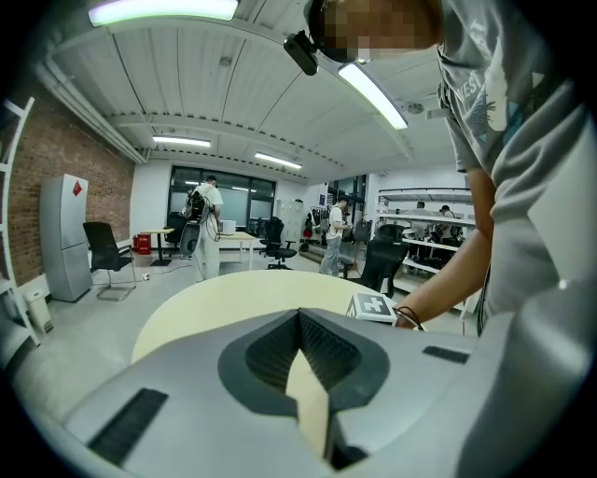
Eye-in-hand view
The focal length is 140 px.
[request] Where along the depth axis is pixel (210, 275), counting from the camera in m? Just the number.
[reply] 1.97
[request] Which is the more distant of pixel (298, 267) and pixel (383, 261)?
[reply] pixel (298, 267)
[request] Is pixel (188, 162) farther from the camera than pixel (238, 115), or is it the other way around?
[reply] pixel (188, 162)
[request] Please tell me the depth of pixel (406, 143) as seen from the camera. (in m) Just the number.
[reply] 2.15
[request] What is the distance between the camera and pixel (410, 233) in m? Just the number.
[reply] 2.38
